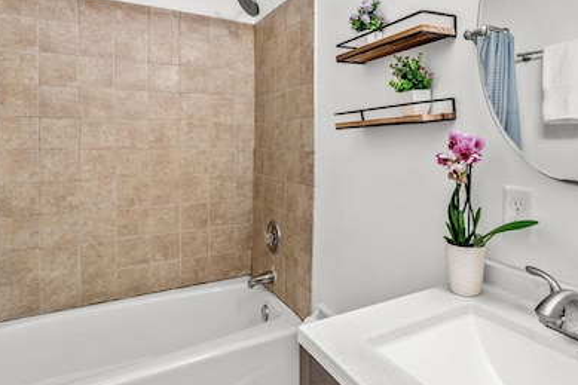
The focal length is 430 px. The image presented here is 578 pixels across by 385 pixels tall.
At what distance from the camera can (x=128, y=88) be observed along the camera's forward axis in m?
2.35

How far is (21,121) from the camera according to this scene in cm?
219

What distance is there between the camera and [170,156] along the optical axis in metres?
2.48

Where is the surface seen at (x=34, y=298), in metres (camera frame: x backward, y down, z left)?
(-2.31, 0.49, 1.20)

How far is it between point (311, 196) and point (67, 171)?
4.07ft

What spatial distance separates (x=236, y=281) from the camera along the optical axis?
104 inches

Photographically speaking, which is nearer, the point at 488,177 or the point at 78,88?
the point at 488,177

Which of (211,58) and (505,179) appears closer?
(505,179)

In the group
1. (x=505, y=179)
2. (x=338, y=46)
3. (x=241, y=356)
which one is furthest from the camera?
(x=241, y=356)

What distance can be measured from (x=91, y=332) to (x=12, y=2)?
1.62 metres

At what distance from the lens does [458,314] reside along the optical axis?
0.97 meters

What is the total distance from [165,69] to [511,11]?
1.92 meters

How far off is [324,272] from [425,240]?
27.4 inches

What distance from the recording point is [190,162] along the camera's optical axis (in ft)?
8.30

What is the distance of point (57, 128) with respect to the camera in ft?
7.38

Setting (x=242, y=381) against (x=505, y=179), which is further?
(x=242, y=381)

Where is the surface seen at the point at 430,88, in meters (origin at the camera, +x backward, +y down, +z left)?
(-1.21, -0.31, -0.42)

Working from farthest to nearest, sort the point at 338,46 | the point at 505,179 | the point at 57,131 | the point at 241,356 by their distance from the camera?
the point at 57,131, the point at 241,356, the point at 338,46, the point at 505,179

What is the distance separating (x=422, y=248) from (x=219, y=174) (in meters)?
1.57

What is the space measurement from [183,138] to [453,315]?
190 cm

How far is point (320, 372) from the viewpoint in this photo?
87 cm

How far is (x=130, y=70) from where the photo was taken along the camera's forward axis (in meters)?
2.34

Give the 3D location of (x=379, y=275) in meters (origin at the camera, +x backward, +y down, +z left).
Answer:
(-1.52, 0.29, -0.33)
